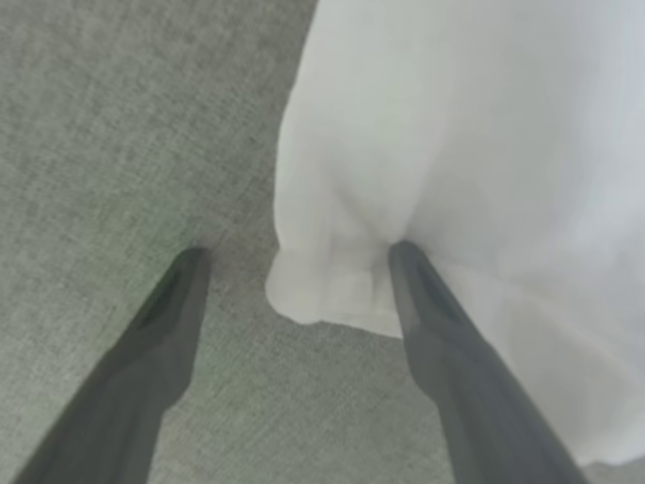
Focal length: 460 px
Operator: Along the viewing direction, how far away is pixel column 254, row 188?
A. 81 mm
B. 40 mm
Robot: A
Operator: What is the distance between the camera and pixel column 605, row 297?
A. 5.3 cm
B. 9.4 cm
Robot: B
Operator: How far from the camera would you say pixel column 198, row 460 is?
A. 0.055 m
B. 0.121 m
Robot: B
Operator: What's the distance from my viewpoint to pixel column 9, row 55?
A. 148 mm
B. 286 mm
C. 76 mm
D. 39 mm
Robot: C
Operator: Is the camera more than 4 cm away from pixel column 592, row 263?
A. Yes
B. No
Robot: A
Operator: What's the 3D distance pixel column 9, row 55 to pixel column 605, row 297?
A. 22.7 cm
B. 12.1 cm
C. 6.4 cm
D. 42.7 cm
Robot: B
